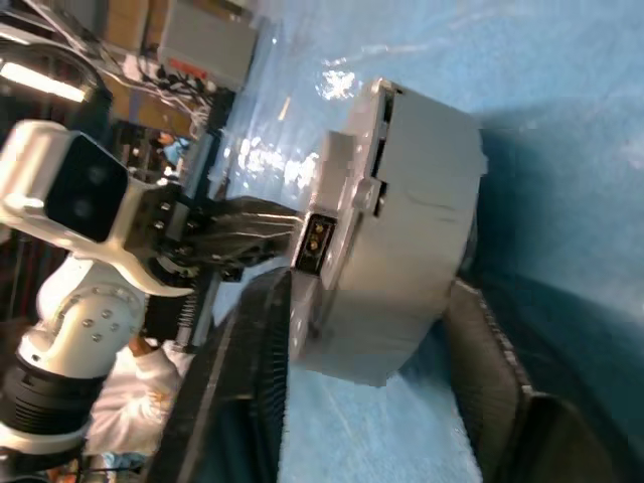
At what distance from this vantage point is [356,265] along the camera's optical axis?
90 millimetres

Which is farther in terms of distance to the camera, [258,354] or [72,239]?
[72,239]

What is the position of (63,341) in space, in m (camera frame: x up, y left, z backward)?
(-0.062, 0.165, -0.254)

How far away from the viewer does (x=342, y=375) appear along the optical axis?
10.9 centimetres

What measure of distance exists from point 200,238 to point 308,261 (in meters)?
0.103

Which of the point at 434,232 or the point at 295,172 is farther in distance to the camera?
the point at 295,172

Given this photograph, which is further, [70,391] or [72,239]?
[70,391]

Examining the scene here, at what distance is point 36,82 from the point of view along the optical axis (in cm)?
16.3

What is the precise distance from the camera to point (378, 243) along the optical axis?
0.089 meters

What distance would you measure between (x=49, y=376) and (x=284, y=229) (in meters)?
0.210

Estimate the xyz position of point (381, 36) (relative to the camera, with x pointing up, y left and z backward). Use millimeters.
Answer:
(110, -32, -210)

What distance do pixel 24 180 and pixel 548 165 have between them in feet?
0.587

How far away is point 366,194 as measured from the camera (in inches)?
3.47

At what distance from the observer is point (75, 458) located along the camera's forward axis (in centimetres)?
28.0

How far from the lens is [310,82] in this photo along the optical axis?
31.8 cm

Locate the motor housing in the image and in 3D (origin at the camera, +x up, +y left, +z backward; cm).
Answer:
[401, 262], at (-0.4, -1.8, -9.0)

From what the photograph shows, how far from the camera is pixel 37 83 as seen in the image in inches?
6.41

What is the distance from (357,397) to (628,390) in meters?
0.097
